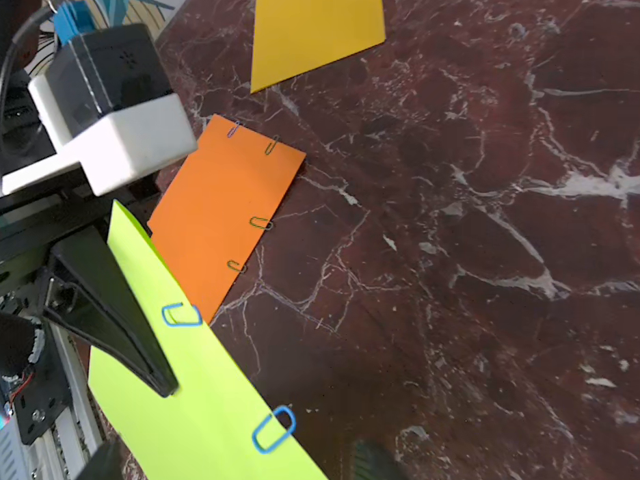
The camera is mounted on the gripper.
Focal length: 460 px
Prompt: Is distance camera to point (292, 209) smaller than 0.2 m? Write 1 for yes and 0 for no.
Response: 0

Prompt: Has point (354, 211) got more than 0.58 m of space between it and the camera? Write 1 for yes and 0 for no.
Response: 0

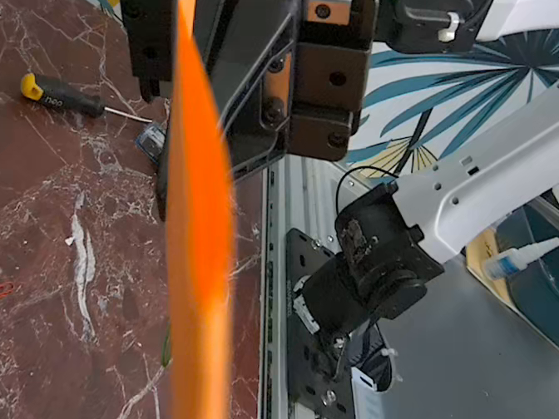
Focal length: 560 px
Prompt: Is distance camera to point (34, 304) smaller than 0.16 m? Write 1 for yes and 0 for no.
Response: 0

Prompt: Has point (287, 18) got more than 0.15 m of space between it and the camera? Write 1 for yes and 0 for no.
Response: 1

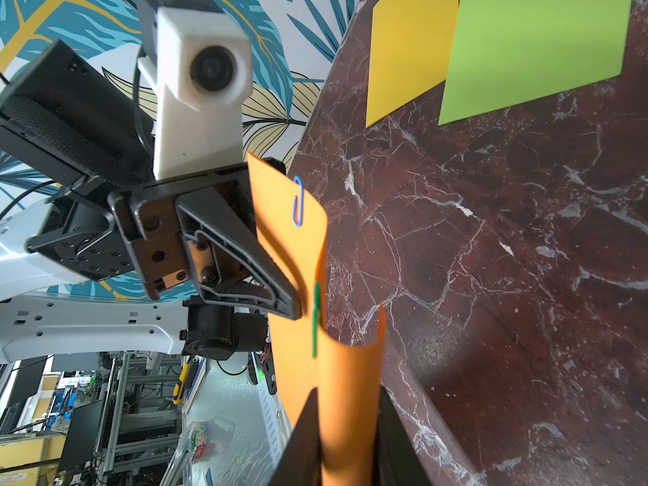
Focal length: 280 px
Prompt: Is distance camera to point (511, 339) smaller than 0.088 m? Write 1 for yes and 0 for no.
Response: 0

Prompt: Has point (596, 126) got more than 0.1 m of space between it and the camera? Write 1 for yes and 0 for no.
Response: 1

